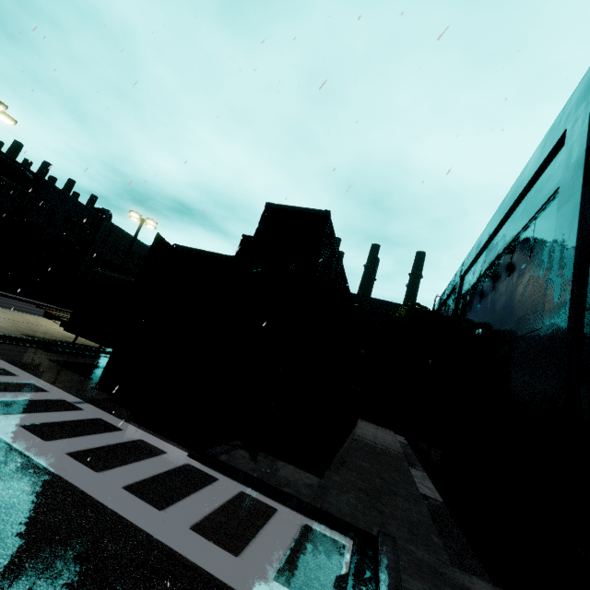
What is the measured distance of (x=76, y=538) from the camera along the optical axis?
3.56 m

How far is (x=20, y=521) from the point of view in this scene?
3.55 metres

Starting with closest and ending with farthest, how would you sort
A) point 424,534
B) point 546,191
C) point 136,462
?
point 136,462 → point 424,534 → point 546,191

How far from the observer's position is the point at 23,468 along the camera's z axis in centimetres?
454

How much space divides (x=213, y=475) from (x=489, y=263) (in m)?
12.4

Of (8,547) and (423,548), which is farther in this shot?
(423,548)

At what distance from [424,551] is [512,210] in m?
10.6

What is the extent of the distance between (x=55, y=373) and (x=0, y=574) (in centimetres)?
909

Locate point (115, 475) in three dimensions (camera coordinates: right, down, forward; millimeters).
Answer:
(-3153, 3169, 5188)

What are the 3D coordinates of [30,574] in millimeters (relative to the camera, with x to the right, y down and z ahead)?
(-2639, 2795, 2947)

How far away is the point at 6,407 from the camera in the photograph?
6426mm

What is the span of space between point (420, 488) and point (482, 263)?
9555mm

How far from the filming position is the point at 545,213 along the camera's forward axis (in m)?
8.15

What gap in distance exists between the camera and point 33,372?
946 cm

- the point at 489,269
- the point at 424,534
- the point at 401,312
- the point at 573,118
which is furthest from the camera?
the point at 401,312

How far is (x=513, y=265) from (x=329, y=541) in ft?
31.1

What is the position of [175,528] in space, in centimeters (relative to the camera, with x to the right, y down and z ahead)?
(-175, 342, 432)

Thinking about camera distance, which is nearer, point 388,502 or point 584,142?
point 584,142

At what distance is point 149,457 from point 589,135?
37.3 feet

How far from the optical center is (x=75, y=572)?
10.3ft

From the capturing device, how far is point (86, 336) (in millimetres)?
11570

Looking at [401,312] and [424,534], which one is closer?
[424,534]

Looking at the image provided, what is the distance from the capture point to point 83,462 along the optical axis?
5258 millimetres
